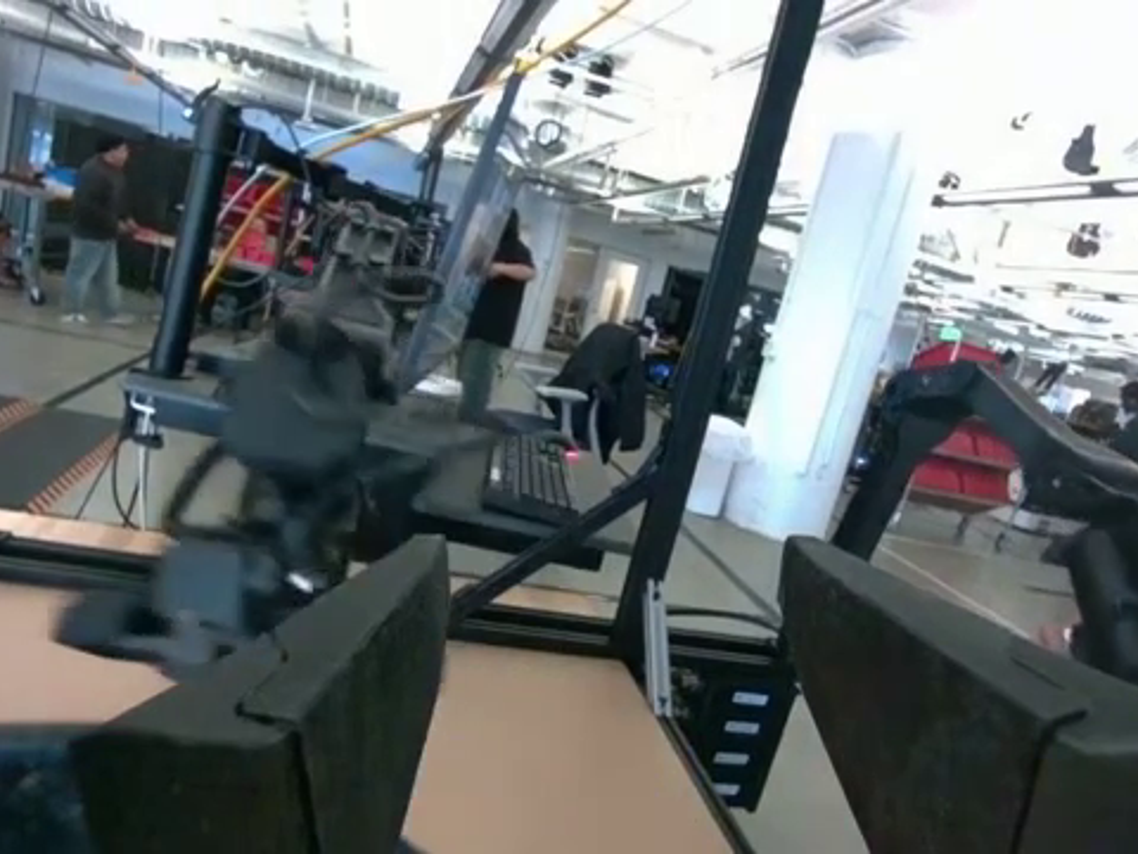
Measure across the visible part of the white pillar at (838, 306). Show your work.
Physical size ≈ 225.2 cm
Opposite edges: (767, 536), (893, 133)
Size in pixels = √((893 - 767)² + (536 - 133)²) = 422 px
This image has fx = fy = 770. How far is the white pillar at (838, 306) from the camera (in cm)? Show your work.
Distance from the camera = focal length × physical size / size in pixels = 770 × 225.2 / 422 = 410.9 cm
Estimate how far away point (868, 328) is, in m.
4.14
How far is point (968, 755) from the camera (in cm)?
6.6
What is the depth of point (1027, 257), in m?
5.24
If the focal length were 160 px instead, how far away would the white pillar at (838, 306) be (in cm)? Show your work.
Distance from the camera = focal length × physical size / size in pixels = 160 × 225.2 / 422 = 85.4 cm
